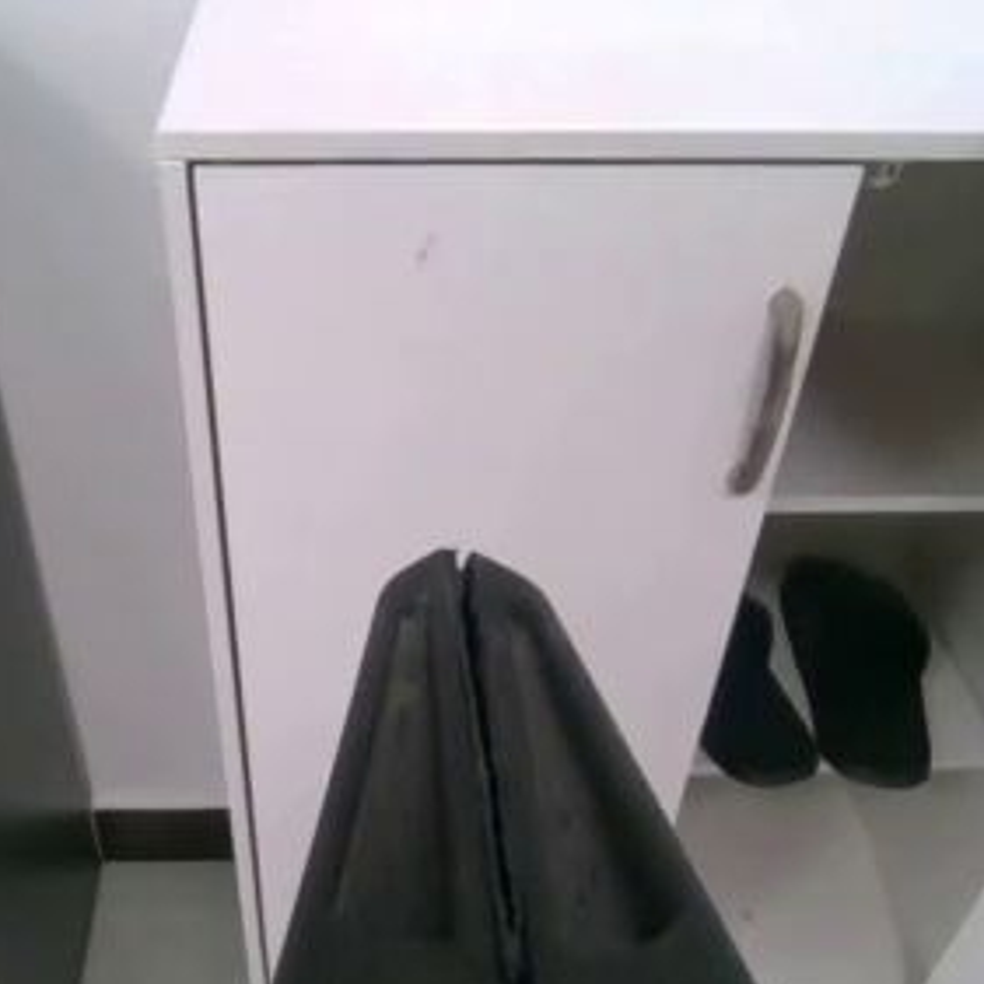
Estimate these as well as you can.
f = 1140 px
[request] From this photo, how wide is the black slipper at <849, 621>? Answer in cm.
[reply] 7.9 centimeters.
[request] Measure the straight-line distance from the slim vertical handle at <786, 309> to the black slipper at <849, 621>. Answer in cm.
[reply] 41.6 centimeters.
